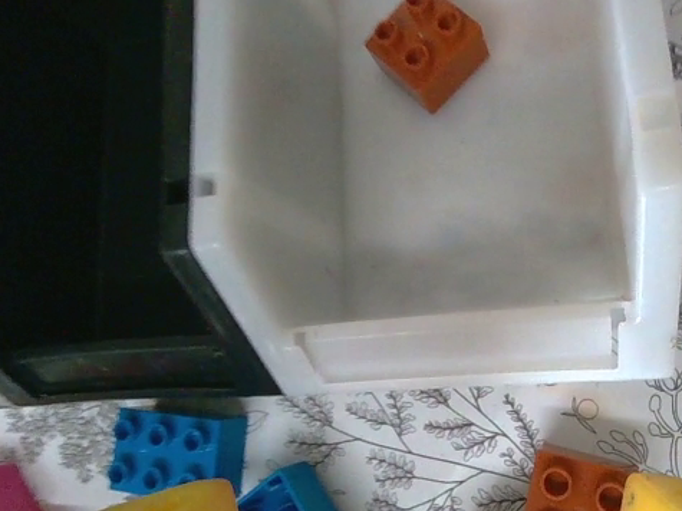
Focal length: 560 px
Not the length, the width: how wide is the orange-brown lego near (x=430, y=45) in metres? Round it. The orange-brown lego near (x=430, y=45): about 0.04m.
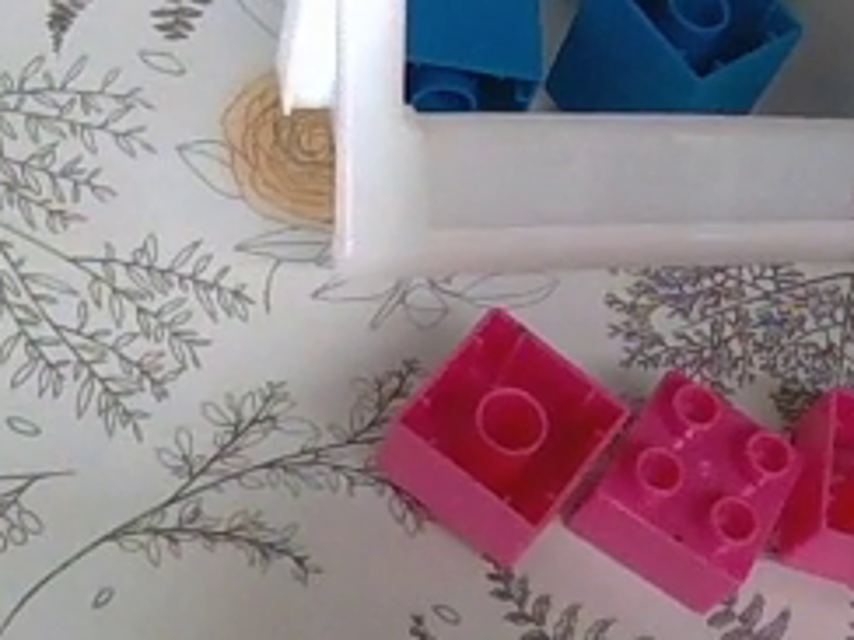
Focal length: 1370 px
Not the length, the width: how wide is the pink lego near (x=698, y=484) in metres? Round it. The pink lego near (x=698, y=484): about 0.03m.
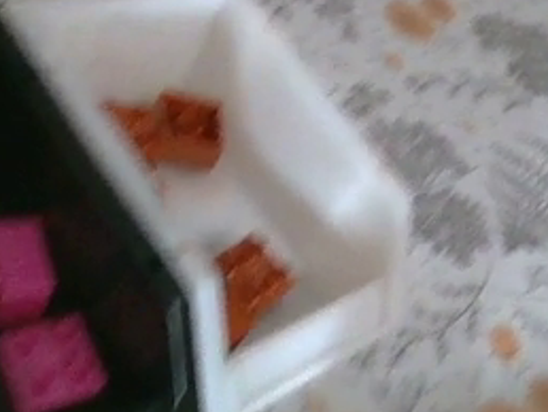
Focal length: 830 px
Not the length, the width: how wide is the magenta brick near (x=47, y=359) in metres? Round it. The magenta brick near (x=47, y=359): about 0.03m.
